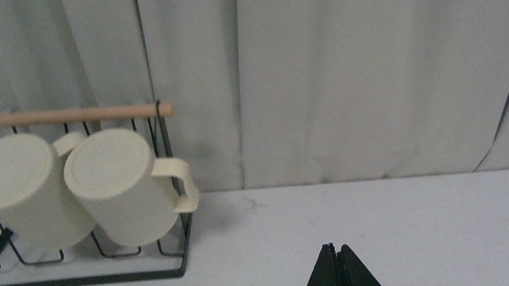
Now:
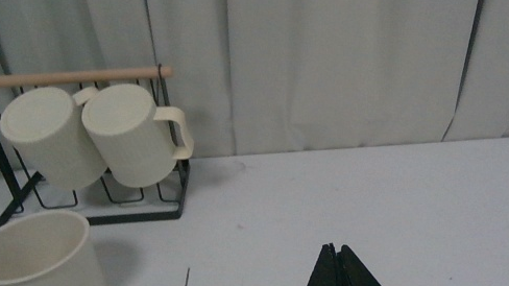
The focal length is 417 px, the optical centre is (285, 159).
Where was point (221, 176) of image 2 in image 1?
[229, 218]
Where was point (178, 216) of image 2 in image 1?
[182, 274]
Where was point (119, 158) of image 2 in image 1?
[110, 219]
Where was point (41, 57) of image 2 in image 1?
[16, 90]
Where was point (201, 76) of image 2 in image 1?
[206, 108]
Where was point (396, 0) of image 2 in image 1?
[437, 20]
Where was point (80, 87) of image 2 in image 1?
[65, 128]
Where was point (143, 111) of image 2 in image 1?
[138, 166]
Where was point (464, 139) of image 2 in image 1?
[500, 169]
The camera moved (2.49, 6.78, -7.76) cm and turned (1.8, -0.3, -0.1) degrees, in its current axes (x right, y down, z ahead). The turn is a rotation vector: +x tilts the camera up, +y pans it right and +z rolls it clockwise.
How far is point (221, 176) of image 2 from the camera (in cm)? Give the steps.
In image 1: (229, 218)
Lens distortion: small
Without the rotation = (229, 218) rotated by (-1.8, 0.3, 0.1) degrees = (231, 231)
Shift in y = 231 - 176 = 55 px
Pixels from centre = 231 - 159 = 72 px
Depth = (focal length * move down - pixels from centre * move ahead) / shift = (417 * 6.78 - 72 * (-7.76)) / 55 = (2827.26 - (-558.72)) / 55 = 3385.98 / 55 = 61.6 cm
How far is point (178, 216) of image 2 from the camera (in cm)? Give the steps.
In image 1: (182, 274)
Lens distortion: small
Without the rotation = (182, 274) rotated by (-1.8, 0.3, 0.1) degrees = (183, 288)
Shift in y = 288 - 216 = 72 px
Pixels from centre = 288 - 159 = 129 px
Depth = (focal length * move down - pixels from centre * move ahead) / shift = (417 * 6.78 - 129 * (-7.76)) / 72 = (2827.26 - (-1001.04)) / 72 = 3828.3 / 72 = 53.2 cm
